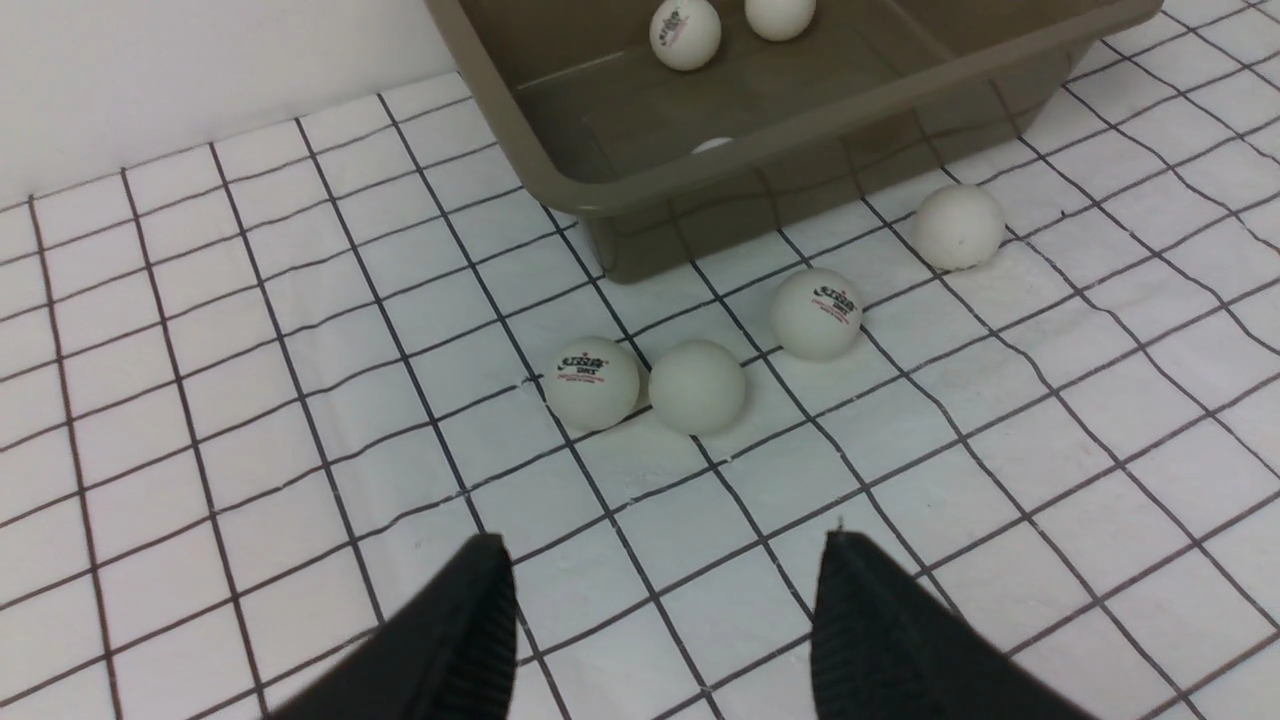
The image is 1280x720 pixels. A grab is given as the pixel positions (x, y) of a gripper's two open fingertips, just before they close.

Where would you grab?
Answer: [[882, 272], [1027, 216]]

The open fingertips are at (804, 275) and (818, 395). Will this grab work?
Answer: Yes

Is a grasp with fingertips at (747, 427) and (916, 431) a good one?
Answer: No

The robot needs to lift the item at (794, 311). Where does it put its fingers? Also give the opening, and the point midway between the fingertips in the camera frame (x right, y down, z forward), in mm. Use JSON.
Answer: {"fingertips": [[745, 322], [880, 343]], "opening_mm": 59, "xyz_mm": [74, -17, 397]}

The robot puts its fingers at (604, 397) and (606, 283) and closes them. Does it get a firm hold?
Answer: No

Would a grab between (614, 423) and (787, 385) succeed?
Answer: No

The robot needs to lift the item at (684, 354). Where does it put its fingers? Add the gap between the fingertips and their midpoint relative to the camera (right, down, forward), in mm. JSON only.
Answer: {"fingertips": [[668, 338], [739, 477]], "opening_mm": 75, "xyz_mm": [24, 13, 378]}

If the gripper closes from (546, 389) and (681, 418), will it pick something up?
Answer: No

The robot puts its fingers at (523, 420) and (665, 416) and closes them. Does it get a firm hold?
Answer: No

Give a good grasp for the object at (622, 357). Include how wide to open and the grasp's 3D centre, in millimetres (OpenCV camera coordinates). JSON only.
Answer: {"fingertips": [[572, 481], [599, 331]], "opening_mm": 76, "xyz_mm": [-24, 13, 381]}

